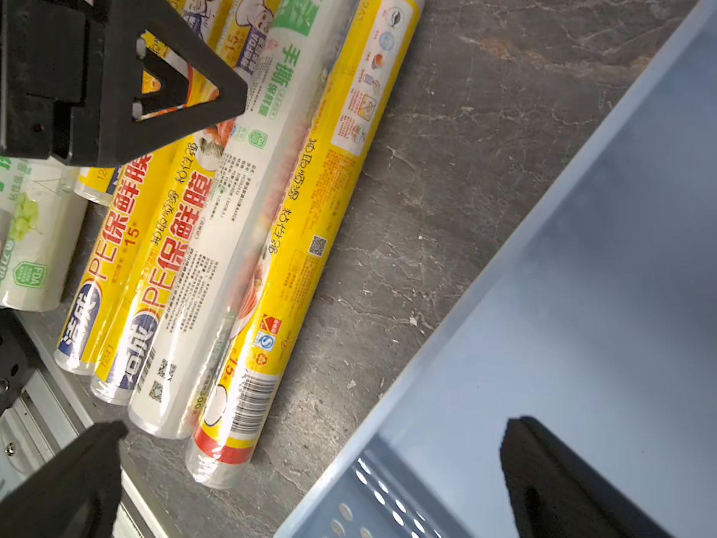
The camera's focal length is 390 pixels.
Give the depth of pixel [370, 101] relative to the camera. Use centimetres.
23.2 centimetres
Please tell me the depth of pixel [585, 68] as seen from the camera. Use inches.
9.4 inches
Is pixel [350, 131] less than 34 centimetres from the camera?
yes
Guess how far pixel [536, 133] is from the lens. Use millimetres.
243 millimetres
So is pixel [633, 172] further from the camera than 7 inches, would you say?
yes
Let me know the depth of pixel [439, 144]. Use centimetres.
25.5 centimetres
